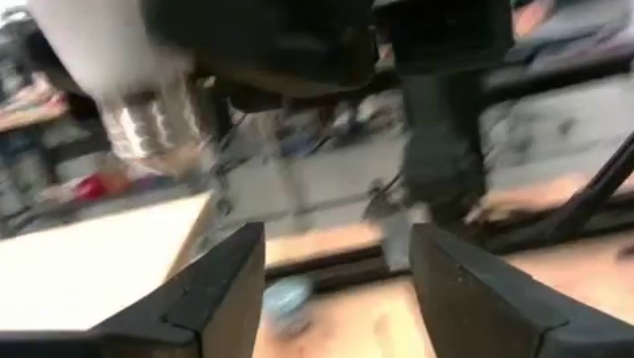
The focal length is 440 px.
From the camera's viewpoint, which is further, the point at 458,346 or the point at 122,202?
the point at 122,202

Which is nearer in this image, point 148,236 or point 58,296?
point 58,296

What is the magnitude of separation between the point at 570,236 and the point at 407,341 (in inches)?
10.01

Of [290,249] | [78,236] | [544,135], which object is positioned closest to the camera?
[290,249]

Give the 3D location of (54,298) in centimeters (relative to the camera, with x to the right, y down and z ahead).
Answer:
(-44.0, 19.9, 71.1)

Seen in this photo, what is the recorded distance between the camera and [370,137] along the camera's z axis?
12.156 ft

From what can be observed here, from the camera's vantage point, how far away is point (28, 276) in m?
0.81

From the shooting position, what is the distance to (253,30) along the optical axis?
12.0 centimetres

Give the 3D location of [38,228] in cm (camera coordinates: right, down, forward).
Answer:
(-171.7, 30.2, 260.0)

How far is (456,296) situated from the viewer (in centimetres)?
8.2

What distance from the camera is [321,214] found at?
8.598 ft

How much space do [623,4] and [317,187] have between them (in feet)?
9.37

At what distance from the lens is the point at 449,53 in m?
0.16

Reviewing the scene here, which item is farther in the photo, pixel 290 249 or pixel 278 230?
pixel 278 230

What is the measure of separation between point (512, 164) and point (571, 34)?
176.7 cm

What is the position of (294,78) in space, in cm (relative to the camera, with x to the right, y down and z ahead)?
(-0.7, -3.2, 13.6)

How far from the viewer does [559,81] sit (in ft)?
2.71

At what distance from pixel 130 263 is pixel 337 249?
0.39 meters

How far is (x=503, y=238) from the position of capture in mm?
555

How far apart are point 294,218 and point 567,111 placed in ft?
6.96

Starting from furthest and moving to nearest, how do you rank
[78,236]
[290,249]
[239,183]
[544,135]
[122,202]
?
[239,183], [544,135], [122,202], [78,236], [290,249]

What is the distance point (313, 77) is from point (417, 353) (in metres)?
0.38

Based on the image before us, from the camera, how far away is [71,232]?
39.03 inches
